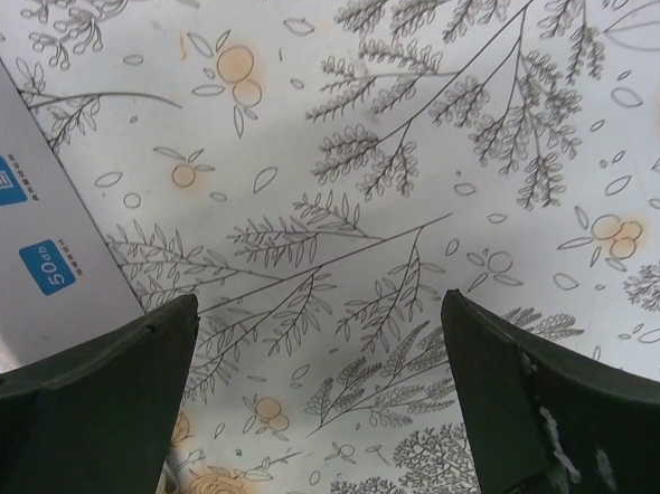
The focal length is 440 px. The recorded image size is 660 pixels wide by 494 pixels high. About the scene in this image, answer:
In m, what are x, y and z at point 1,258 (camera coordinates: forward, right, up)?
(0.120, -0.092, -0.003)

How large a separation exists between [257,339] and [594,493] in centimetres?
12.3

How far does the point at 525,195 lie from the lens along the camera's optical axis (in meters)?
0.149

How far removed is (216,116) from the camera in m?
0.150

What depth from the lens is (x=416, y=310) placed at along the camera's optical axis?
0.162 metres

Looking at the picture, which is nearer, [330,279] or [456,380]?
[456,380]

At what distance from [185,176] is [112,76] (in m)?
0.041

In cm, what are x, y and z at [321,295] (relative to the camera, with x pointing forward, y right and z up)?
(16.3, -0.3, -1.8)

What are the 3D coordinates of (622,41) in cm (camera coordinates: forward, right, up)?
(13.6, 9.0, 6.3)

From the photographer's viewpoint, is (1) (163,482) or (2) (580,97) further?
(1) (163,482)

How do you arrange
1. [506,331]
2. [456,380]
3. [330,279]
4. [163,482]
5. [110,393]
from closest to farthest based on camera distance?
[110,393] < [506,331] < [456,380] < [330,279] < [163,482]

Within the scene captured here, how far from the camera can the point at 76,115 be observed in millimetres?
153

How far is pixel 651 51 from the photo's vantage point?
136 mm

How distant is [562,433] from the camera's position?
0.076 meters

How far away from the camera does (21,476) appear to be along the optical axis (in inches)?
2.51

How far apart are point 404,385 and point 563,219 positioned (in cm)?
8.3

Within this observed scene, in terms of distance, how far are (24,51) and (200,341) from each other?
12.1cm

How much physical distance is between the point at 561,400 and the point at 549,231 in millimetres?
89

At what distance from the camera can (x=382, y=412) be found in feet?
0.569

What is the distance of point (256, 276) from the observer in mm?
163

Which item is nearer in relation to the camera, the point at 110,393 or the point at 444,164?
the point at 110,393

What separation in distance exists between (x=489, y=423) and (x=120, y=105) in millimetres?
152

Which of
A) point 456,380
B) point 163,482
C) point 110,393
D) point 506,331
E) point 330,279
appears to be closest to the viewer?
point 110,393
